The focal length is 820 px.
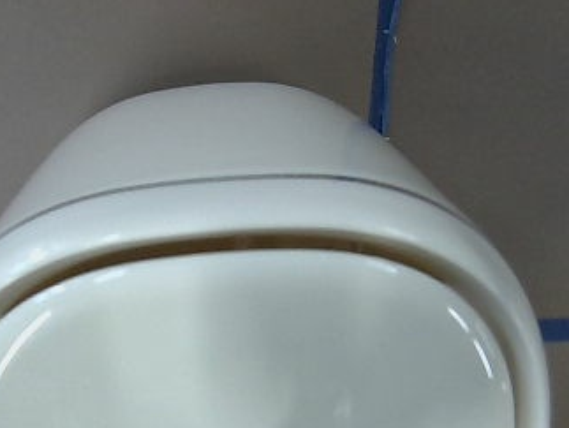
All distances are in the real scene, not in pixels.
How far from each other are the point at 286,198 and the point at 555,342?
200 mm

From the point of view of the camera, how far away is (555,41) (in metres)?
0.275

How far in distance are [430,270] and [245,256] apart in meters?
0.034

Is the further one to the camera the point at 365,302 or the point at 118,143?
the point at 118,143

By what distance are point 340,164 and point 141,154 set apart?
0.144 ft

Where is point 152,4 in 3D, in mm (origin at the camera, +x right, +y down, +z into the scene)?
(-41, -65, 258)

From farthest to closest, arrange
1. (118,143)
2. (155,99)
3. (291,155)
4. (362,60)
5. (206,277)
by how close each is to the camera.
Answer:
(362,60), (155,99), (118,143), (291,155), (206,277)

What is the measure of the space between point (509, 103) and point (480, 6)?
33mm

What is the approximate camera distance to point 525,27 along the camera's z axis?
273mm

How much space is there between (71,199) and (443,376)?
0.255 ft

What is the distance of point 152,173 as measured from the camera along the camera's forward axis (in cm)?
16.2

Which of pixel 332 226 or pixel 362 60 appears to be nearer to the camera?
pixel 332 226

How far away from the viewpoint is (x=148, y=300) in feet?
0.475

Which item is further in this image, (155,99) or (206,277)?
(155,99)

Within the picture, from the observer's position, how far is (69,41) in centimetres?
25.9

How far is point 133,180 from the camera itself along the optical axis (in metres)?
0.158

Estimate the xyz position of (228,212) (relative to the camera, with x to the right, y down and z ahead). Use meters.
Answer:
(-0.010, 0.000, 0.146)

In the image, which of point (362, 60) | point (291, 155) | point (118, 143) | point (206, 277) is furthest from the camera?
point (362, 60)

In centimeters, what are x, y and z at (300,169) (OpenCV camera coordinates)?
(0.3, -0.8, 16.0)

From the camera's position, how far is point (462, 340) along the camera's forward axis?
0.504 ft

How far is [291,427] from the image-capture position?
0.511 feet

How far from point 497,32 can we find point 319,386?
0.161 m

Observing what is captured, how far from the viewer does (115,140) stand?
0.664 ft
